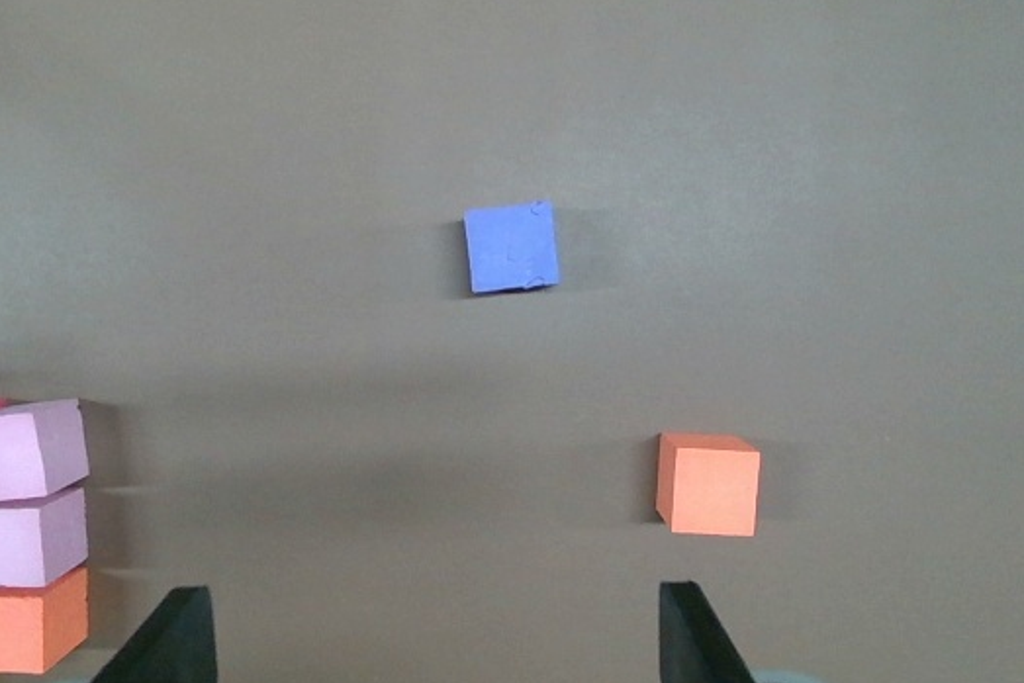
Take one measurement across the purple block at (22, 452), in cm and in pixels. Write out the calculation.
Actual size ~ 7.0 cm
Edges: (16, 405), (29, 498)
Apparent size = sqrt((29 - 16)**2 + (498 - 405)**2) = 94 px
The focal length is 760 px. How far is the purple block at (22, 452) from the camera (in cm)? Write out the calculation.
Depth = focal length * actual size / apparent size = 760 * 7.0 / 94 = 56.6 cm
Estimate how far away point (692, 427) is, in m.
0.595
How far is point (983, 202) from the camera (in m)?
0.577
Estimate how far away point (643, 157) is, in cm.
58.5
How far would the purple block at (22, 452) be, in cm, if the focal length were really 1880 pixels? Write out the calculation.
Depth = focal length * actual size / apparent size = 1880 * 7.0 / 94 = 140.0 cm
